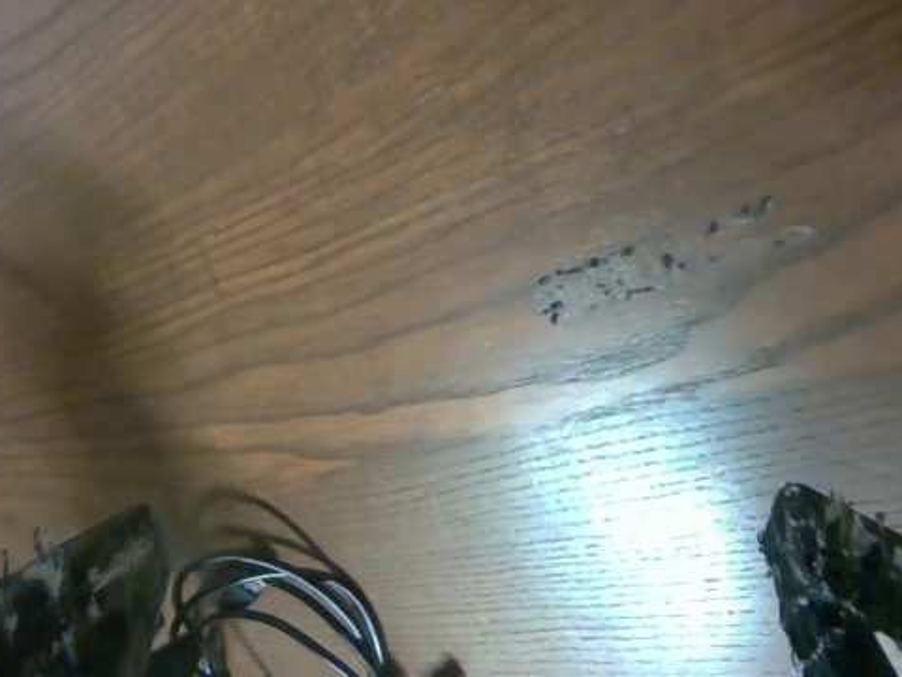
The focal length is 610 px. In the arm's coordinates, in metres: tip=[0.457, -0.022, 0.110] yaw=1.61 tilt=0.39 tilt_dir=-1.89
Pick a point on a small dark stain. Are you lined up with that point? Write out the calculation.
Small dark stain: at (668, 262)
Going straight down, the gripper lands at: (583, 343)
Gap right in the image ≈ 0.024 m
Gap up in the image ≈ 0.029 m
Image right, in the arm's axes = (cos(yaw), sin(yaw)) = (cos(1.61), sin(1.61)) = (-0.039, 0.999)
Image up, in the arm's axes = (-sin(yaw), cos(yaw)) = (-0.999, -0.039)
Move = gap right × image right + gap up × image up = 0.024 × (-0.039, 0.999) + 0.029 × (-0.999, -0.039) = (-0.030, 0.023) m
New position = tip + move = (0.457, -0.022) + (-0.030, 0.023) = (0.427, 0.001) m
Distance to move = √((-0.030)² + 0.023²) = 0.038 m
Lined up (within 0.02 m)? 0.038 ≥ 0.02, so no
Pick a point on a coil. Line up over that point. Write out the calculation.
Coil: at (295, 602)
Going straight down, the gripper lands at: (583, 343)
Gap right in the image ≈ -0.135 m
Gap up in the image ≈ -0.154 m
Image right, in the arm's axes = (cos(yaw), sin(yaw)) = (cos(1.61), sin(1.61)) = (-0.039, 0.999)
Image up, in the arm's axes = (-sin(yaw), cos(yaw)) = (-0.999, -0.039)
Move = gap right × image right + gap up × image up = -0.135 × (-0.039, 0.999) + (-0.154) × (-0.999, -0.039) = (0.159, -0.129) m
New position = tip + move = (0.457, -0.022) + (0.159, -0.129) = (0.616, -0.151) m
Distance to move = √(0.159² + (-0.129)²) = 0.205 m
Lined up to begin with (within 0.02 m)? 0.205 ≥ 0.02, so no
